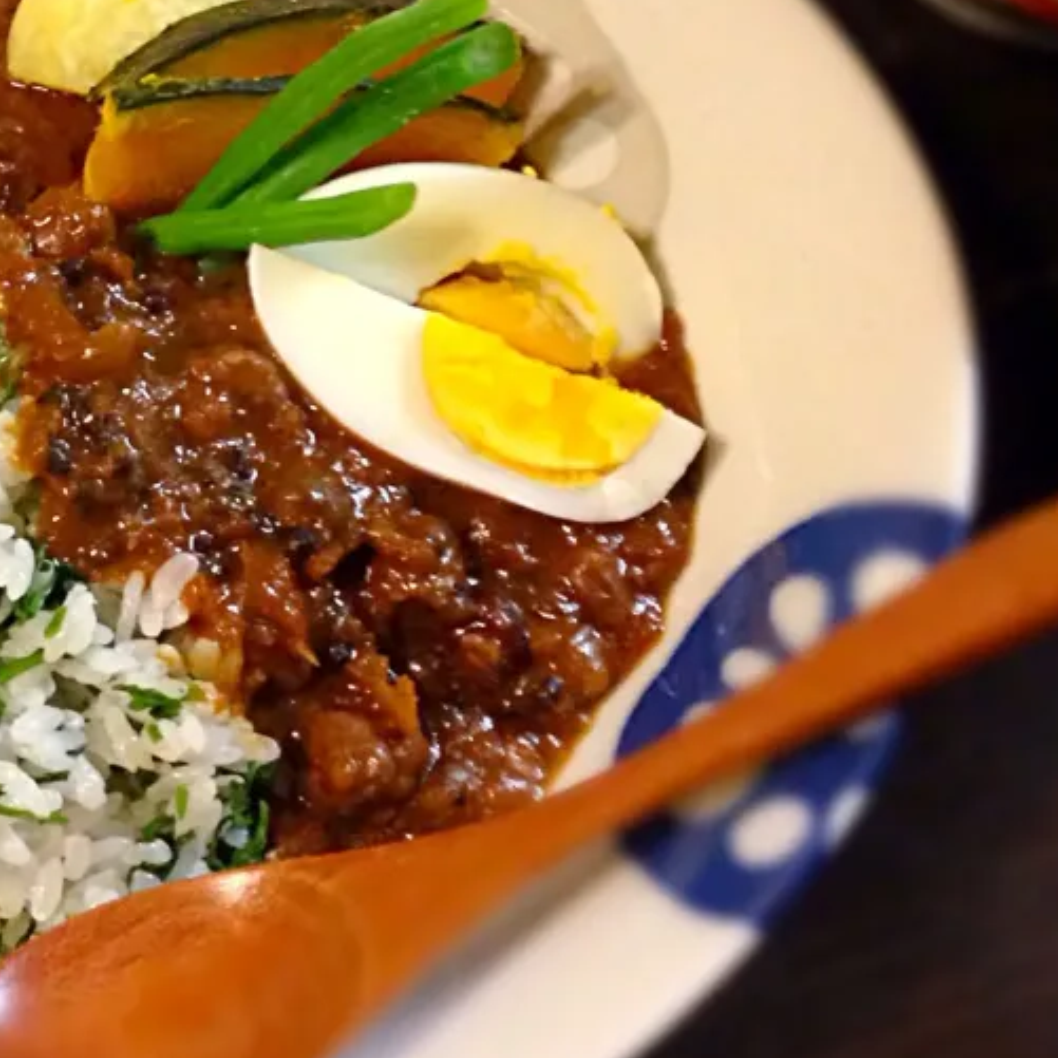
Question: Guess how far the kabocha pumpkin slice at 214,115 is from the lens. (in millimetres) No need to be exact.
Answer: around 316 millimeters

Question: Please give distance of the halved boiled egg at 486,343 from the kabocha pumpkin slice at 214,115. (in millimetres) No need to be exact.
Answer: around 43 millimeters

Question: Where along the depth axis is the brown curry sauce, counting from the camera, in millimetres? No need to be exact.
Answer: around 301 millimeters

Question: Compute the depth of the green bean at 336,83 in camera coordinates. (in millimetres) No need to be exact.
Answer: around 307 millimeters

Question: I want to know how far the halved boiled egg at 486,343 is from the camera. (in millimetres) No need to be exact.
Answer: around 303 millimeters

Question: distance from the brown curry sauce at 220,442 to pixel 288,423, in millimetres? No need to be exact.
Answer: around 8 millimeters

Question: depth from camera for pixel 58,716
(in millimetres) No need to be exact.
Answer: around 294 millimeters

